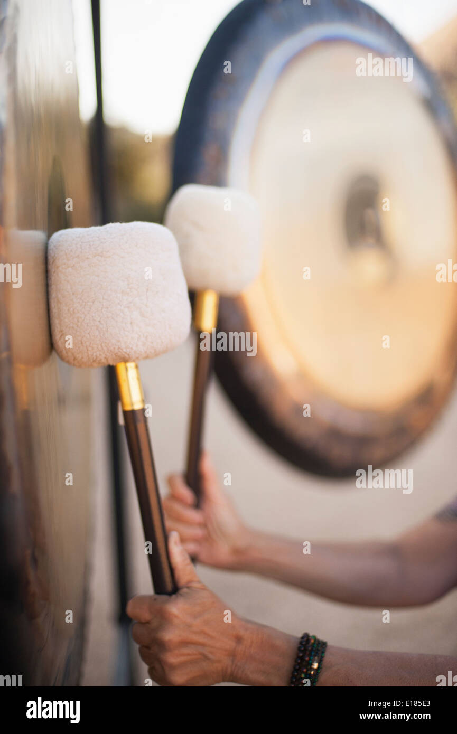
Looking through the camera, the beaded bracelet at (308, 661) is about 32 inches away.
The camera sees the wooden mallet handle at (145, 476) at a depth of 29 inches.
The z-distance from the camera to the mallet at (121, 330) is 26 inches.
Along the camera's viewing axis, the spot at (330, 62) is 43 inches out.
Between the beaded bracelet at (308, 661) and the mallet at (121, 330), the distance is 16 inches.
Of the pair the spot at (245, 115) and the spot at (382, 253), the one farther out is the spot at (382, 253).
